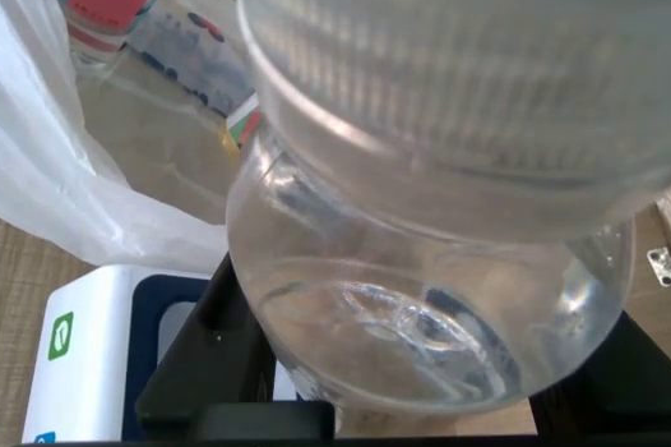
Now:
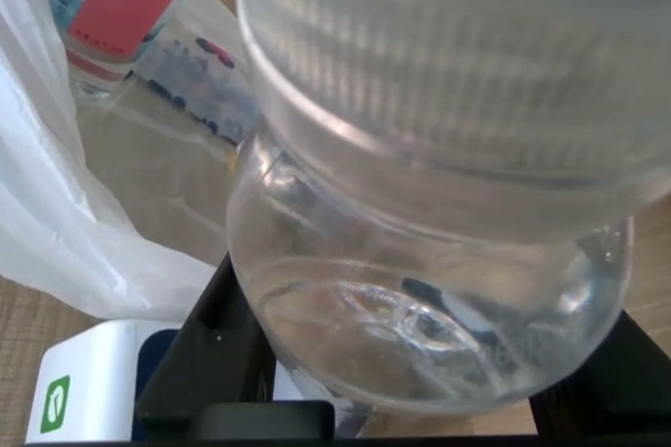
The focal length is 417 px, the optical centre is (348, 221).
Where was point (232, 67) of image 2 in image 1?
[223, 41]
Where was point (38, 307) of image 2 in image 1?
[43, 256]
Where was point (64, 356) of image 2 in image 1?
[67, 298]
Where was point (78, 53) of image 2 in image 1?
[76, 24]
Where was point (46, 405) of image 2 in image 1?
[53, 337]
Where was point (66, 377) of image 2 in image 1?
[70, 313]
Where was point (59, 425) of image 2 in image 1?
[64, 352]
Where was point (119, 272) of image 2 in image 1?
[116, 222]
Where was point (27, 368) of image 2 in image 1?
[34, 307]
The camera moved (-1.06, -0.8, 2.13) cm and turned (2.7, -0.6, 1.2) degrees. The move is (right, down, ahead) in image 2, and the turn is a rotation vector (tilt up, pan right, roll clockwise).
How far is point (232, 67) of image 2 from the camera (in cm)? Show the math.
Match in image 1: (223, 41)
Lens distortion: small
With the camera's turn undone = (223, 41) rotated by (-2.7, 0.6, -1.2) degrees = (227, 67)
Disparity in x = 227 − 232 = -5 px, too small to triangulate
Estimated depth ≈ 30.5 cm
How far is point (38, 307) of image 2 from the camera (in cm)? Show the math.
Match in image 1: (43, 256)
Lens distortion: small
With the camera's turn undone = (43, 256) rotated by (-2.7, 0.6, -1.2) degrees = (49, 282)
Disparity in y = 282 − 307 = -25 px
Pixels from centre = 282 − 221 = 61 px
Depth = (focal length × move down − pixels from centre × move ahead) / disparity = (417 × (-0.8) − 61 × 2.13) / (-25) = (-333.6 − 129.93) / (-25) = -463.53 / (-25) = 18.5 cm
